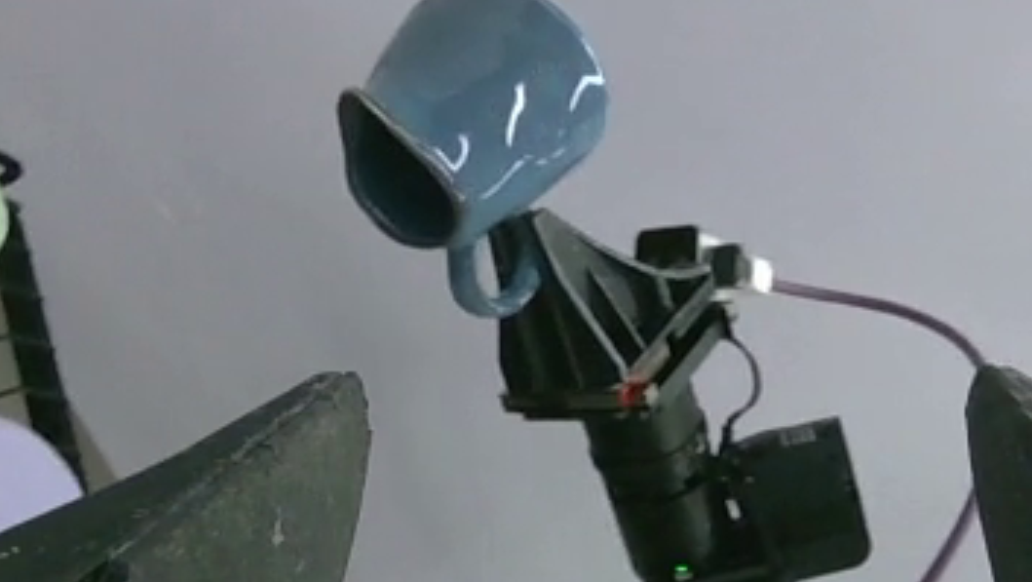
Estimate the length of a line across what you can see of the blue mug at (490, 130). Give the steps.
Actual size ≈ 10.7 cm
Opposite edges: (400, 241), (576, 26)
Apparent size = sqrt((576 - 400)^2 + (241 - 26)^2) = 278 px
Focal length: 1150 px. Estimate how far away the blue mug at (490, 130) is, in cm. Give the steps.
Depth = focal length * actual size / apparent size = 1150 * 10.7 / 278 = 44.3 cm
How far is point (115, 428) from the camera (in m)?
0.897
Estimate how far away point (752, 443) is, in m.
0.558
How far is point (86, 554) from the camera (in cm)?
8.6
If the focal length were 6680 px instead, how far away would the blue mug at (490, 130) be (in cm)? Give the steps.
Depth = focal length * actual size / apparent size = 6680 * 10.7 / 278 = 257.1 cm
